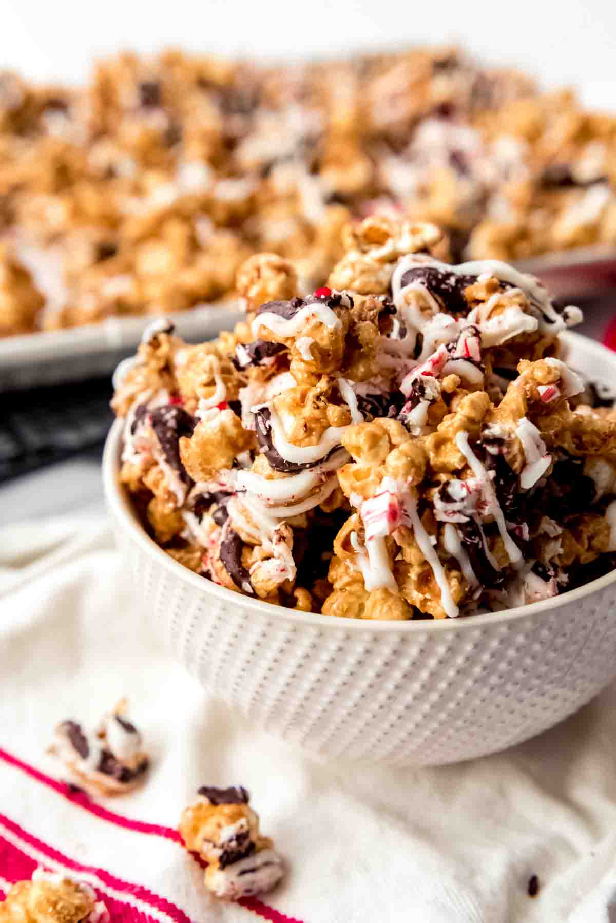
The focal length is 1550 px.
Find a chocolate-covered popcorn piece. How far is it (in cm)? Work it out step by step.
Position in the image: (230, 844)
Opposite edges: (199, 788), (258, 893)
Span in pixels = sqrt((258 - 199)**2 + (893 - 788)**2) = 120 px
Actual span ~ 3.0 cm
Depth = focal length * actual span / span in pixels = 1550 * 3.0 / 120 = 38.8 cm
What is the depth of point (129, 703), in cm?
44.7
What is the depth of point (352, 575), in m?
0.358
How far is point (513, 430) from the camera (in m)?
0.347
